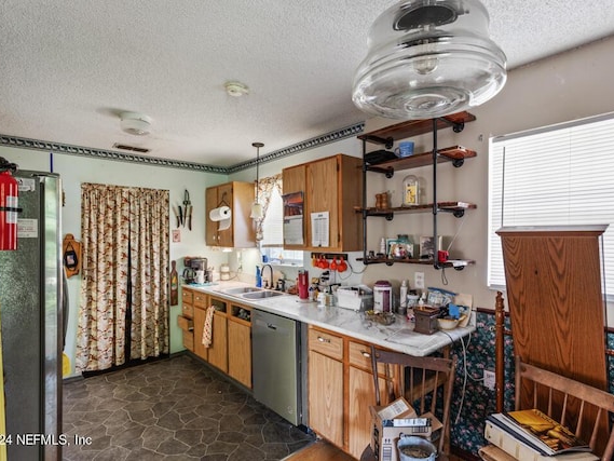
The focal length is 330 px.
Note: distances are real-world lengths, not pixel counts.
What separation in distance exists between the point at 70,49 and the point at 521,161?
2631 millimetres

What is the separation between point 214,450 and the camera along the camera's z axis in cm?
239

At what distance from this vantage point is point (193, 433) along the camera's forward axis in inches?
103

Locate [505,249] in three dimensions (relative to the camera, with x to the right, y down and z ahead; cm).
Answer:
(108, 11, 174)

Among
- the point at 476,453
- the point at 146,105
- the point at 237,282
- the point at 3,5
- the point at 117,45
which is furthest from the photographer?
the point at 237,282

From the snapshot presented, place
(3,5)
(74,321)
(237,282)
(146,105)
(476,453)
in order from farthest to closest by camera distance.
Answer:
(237,282) > (74,321) > (146,105) > (476,453) > (3,5)

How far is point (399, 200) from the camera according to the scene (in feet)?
8.54

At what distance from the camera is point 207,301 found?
374 centimetres

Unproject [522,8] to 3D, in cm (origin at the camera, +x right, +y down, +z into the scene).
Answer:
(96, -99, 143)

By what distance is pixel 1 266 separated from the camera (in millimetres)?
1662

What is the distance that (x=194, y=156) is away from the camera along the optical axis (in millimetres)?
4112

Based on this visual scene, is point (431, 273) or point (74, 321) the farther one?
point (74, 321)

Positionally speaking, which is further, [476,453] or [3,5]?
[476,453]

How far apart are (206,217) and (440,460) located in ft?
12.7

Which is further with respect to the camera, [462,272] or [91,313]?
[91,313]

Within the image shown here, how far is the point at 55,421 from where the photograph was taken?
183 centimetres

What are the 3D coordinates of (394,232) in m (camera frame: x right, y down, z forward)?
(0.71, 0.02, 2.65)

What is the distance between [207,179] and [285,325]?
2.81m

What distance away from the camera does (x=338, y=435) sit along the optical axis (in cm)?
224

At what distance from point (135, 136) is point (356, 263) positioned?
98.1 inches

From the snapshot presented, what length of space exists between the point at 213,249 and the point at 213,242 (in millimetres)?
279

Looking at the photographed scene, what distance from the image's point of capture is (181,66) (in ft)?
6.41

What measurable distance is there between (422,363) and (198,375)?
2.77m
